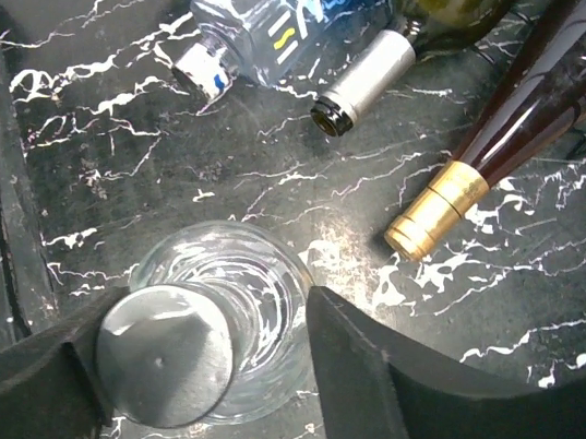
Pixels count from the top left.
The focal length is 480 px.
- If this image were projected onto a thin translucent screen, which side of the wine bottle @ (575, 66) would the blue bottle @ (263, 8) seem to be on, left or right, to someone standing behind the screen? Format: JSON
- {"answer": "right"}
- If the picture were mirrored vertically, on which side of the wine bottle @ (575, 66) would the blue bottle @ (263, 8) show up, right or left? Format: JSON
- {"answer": "left"}
